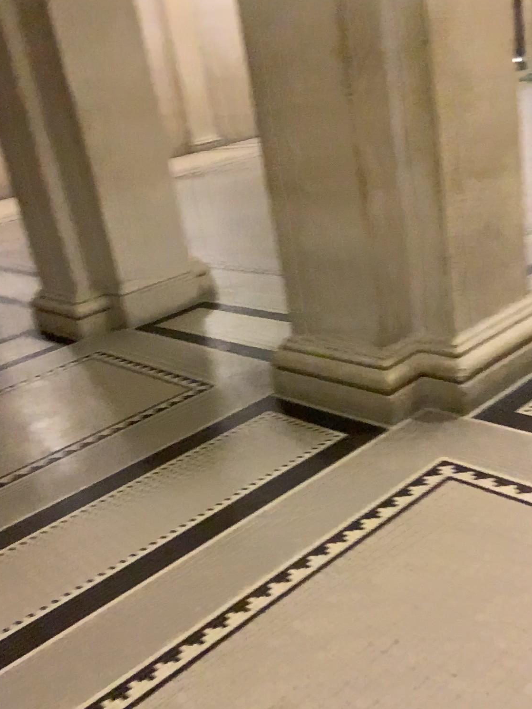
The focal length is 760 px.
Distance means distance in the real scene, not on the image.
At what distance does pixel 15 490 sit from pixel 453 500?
1.74 m

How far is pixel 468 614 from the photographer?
192 centimetres

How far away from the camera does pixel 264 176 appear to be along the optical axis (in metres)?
3.03

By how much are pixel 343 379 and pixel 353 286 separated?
1.25 ft

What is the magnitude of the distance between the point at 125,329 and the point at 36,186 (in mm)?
1038

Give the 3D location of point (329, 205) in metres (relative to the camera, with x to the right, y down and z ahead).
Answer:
(0.25, -0.60, 3.05)

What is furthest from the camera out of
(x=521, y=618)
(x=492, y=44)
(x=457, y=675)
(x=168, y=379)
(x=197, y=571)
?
(x=168, y=379)

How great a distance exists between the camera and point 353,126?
2.81 metres

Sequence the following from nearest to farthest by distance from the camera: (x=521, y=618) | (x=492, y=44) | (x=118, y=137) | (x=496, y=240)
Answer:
(x=521, y=618) < (x=492, y=44) < (x=496, y=240) < (x=118, y=137)

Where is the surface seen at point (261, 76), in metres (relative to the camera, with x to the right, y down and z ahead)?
(-0.02, -1.04, 2.88)

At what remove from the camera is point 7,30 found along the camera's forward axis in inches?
176

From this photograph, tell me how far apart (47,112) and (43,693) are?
12.2 ft

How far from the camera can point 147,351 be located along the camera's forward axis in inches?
175

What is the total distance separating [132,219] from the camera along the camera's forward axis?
16.4 feet

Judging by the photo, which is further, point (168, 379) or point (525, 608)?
point (168, 379)

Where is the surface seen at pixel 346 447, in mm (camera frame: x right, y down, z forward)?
(312, 359, 2913)

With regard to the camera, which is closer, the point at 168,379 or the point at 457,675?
the point at 457,675

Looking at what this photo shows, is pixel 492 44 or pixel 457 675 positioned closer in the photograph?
pixel 457 675

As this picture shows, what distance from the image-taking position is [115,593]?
2.27 meters

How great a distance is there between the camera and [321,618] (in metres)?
2.01

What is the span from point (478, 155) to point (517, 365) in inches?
34.9

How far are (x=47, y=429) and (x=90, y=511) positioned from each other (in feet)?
3.01

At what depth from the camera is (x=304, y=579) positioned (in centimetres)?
218
